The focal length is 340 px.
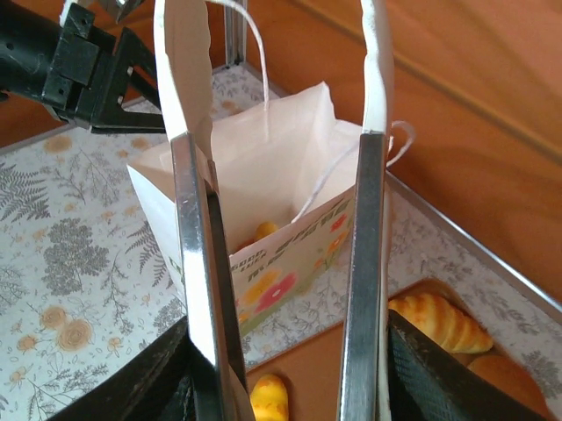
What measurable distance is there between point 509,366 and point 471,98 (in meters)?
0.367

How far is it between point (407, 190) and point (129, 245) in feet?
1.605

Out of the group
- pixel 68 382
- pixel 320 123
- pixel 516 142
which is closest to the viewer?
pixel 320 123

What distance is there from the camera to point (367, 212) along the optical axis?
8.5 cm

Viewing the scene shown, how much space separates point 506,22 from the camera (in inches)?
16.57

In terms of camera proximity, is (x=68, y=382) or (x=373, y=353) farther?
(x=68, y=382)

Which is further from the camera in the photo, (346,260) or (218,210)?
(346,260)

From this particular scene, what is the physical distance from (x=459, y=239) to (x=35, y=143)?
30.44 inches

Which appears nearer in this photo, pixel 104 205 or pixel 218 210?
pixel 218 210

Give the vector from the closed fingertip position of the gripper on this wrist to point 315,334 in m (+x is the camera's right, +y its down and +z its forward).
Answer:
(0.042, 0.129, 0.359)

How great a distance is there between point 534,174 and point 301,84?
0.476 m

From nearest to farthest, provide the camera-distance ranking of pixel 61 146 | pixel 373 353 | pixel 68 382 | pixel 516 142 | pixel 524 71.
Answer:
pixel 373 353, pixel 68 382, pixel 524 71, pixel 516 142, pixel 61 146

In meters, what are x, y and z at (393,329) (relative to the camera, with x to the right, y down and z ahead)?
(0.026, 0.027, 0.078)

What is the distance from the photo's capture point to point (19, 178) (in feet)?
1.862

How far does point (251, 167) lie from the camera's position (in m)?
0.369

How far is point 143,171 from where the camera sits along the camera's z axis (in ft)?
0.867

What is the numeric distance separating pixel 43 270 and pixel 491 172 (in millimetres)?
681

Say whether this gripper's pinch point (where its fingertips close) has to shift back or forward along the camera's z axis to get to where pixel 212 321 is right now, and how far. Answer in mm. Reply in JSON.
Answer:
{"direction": "back", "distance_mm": 20}

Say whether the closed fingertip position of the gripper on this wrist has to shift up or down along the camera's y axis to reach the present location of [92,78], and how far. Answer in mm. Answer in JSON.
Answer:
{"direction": "up", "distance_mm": 120}

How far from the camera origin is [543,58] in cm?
41.1

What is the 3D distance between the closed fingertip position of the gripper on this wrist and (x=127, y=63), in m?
0.215

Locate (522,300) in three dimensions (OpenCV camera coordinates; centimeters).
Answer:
(37.1, 13.4, 52.1)

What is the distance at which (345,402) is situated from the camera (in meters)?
0.070

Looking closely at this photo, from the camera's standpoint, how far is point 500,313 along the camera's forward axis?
505 millimetres

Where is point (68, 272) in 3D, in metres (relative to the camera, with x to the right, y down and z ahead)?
(-0.304, 0.083, 0.481)

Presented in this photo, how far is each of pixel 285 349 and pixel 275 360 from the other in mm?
21

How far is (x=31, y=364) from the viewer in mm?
410
